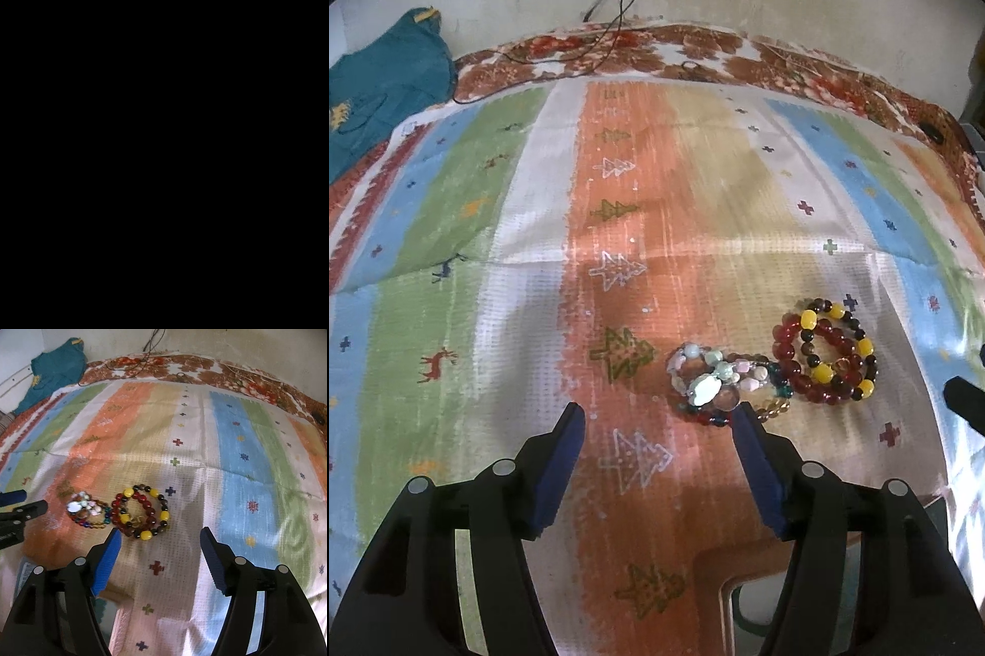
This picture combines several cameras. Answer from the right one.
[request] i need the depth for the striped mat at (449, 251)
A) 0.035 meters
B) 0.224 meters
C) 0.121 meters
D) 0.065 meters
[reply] B
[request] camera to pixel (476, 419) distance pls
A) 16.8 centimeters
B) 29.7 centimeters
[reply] A
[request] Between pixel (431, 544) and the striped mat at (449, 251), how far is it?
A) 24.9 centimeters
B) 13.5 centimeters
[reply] A
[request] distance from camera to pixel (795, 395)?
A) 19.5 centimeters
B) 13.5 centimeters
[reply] A
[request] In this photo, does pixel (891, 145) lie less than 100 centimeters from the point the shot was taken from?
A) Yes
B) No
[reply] A
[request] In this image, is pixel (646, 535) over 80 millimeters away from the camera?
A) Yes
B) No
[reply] A
